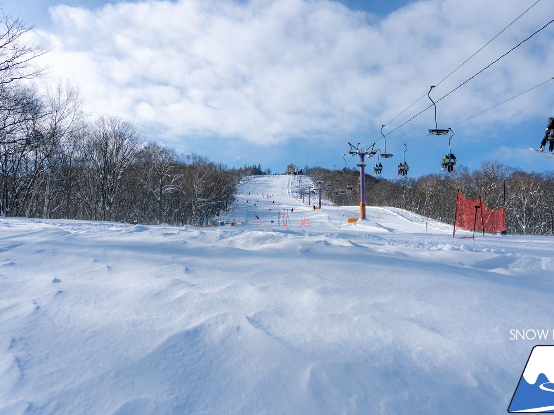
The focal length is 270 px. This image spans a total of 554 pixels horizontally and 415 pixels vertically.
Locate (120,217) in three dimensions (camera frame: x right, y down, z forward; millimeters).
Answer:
(-19505, 1295, 35288)

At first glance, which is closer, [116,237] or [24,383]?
[24,383]

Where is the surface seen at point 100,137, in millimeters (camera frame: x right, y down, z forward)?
(-16842, -6665, 27100)

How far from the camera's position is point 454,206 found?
174 feet

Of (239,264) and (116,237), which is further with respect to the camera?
(116,237)

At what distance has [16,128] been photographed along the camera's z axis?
18.5 m

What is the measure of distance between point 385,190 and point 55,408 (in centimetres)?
7920

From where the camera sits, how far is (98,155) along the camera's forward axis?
1079 inches

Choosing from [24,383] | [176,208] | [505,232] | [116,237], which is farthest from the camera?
[176,208]

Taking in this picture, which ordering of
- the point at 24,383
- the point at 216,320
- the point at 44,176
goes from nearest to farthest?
1. the point at 24,383
2. the point at 216,320
3. the point at 44,176

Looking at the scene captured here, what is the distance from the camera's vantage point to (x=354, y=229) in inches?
753

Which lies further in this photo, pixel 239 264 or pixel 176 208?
pixel 176 208

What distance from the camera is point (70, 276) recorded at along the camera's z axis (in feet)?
12.2

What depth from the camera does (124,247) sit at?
5.38m

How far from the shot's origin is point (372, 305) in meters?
2.82

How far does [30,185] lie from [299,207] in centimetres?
4367

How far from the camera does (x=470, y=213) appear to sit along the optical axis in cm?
1922

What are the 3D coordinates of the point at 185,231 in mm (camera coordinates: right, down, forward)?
(-2455, 663, 7559)

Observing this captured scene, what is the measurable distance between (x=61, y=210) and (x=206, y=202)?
17.1 meters

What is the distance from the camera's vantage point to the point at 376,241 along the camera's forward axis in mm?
8761

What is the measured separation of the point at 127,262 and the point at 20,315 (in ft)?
5.51

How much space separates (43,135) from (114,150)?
9364 millimetres

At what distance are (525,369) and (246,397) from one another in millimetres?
2071
